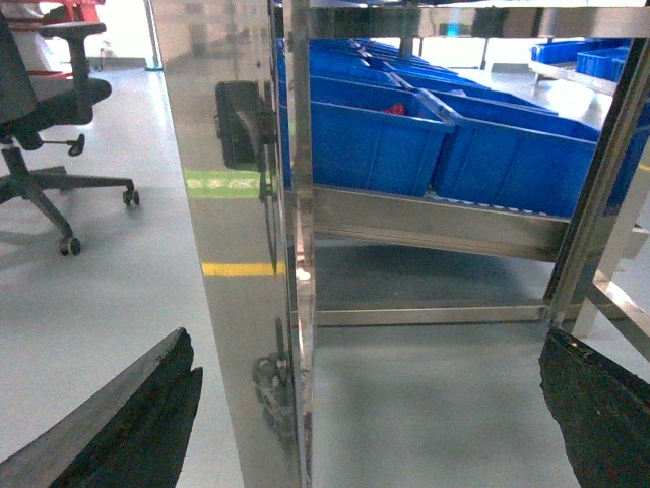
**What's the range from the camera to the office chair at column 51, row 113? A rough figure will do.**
45 inches or so.

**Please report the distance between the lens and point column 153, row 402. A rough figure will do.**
It's about 3 inches away.

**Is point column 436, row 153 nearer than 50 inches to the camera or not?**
yep

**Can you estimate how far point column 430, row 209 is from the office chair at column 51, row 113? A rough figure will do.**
Best guess: 43 inches.

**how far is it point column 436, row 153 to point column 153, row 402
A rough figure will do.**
They're about 32 inches apart.

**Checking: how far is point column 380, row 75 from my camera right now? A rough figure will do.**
About 55 inches.

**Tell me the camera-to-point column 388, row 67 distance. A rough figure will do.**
That's 68 inches.

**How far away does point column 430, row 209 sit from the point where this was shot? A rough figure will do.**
Point column 430, row 209 sits about 33 inches away.

